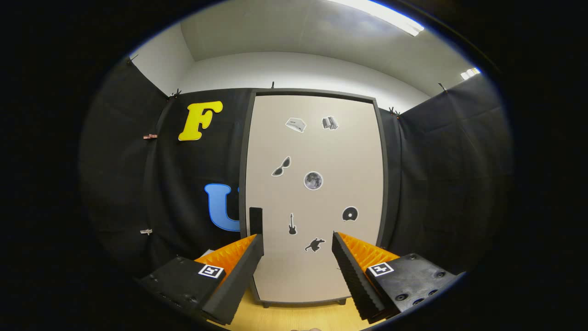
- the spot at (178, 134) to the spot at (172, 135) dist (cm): 7
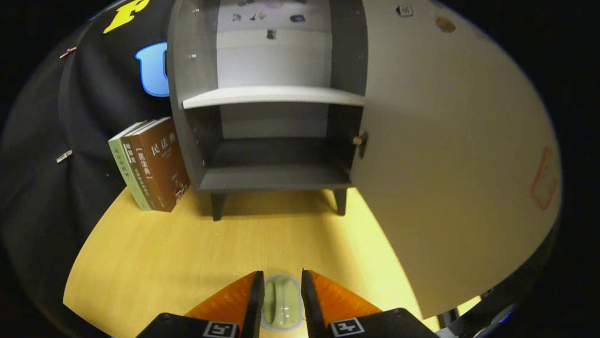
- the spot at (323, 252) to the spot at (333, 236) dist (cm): 5
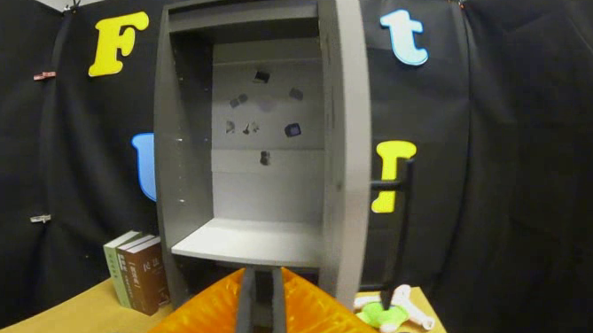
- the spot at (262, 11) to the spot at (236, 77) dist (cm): 29
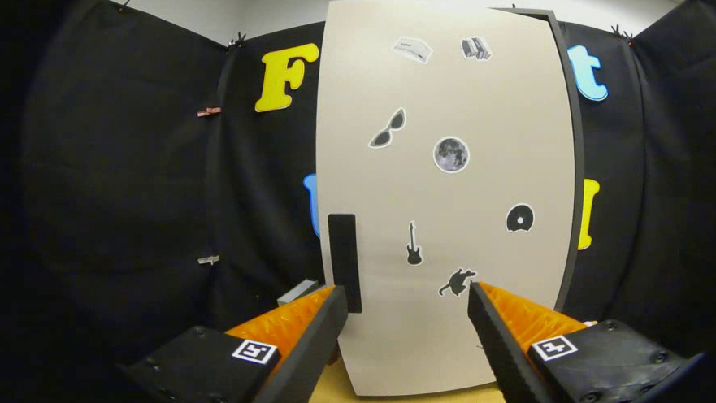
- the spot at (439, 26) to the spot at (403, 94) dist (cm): 13
